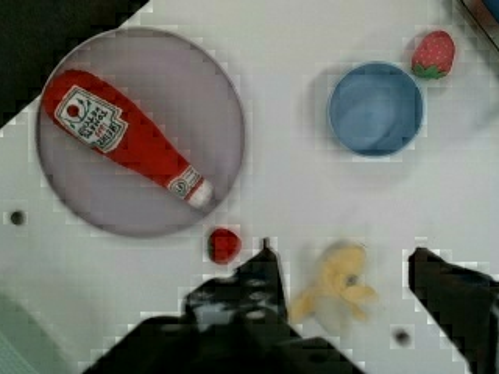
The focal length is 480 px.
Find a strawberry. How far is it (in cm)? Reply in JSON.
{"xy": [434, 53], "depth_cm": 56.4}
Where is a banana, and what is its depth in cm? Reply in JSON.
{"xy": [337, 284], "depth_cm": 59.5}
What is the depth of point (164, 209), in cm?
58.6
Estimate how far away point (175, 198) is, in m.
0.585
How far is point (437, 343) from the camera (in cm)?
59.9
